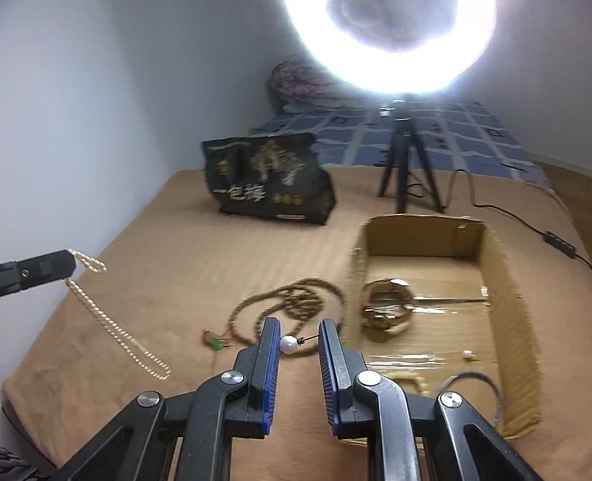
Question: Find which of pixel column 299, row 412 and pixel column 143, row 408 lies farther from the camera.
Answer: Pixel column 299, row 412

Question: Find which of pixel column 107, row 91 and pixel column 149, row 324 lies farther from the camera.
Answer: Pixel column 107, row 91

Question: Find which of pixel column 277, row 351 and pixel column 76, row 356 lies farther from the camera.
Answer: Pixel column 76, row 356

